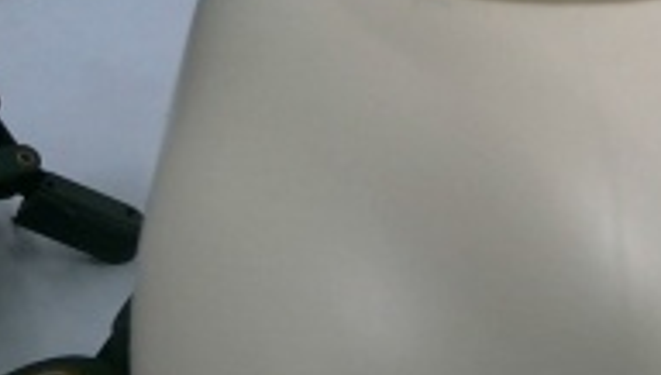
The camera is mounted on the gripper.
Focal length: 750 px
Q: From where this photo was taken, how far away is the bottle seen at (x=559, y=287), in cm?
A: 6 centimetres
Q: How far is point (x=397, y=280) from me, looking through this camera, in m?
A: 0.06 metres
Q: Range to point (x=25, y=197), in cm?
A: 25 centimetres
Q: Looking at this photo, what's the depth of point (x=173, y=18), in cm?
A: 35 centimetres
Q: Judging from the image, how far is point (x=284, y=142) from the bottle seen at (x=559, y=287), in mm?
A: 28 millimetres
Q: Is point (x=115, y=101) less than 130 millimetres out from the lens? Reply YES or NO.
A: NO
